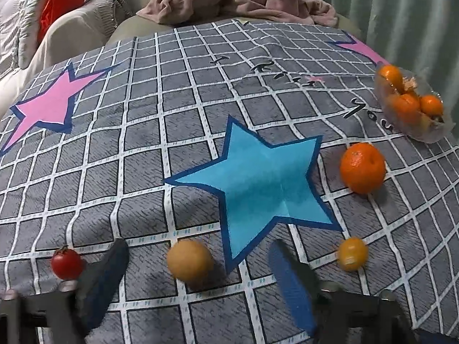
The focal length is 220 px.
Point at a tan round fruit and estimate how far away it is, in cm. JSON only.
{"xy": [190, 259], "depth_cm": 11.4}
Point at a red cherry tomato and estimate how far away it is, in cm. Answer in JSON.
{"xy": [66, 263], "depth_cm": 12.1}
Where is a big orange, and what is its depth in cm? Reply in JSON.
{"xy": [362, 168], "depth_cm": 12.6}
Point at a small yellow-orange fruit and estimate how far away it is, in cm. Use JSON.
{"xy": [352, 254], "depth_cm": 10.7}
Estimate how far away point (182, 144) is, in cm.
18.8
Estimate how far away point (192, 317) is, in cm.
11.3
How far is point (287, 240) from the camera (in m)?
0.133
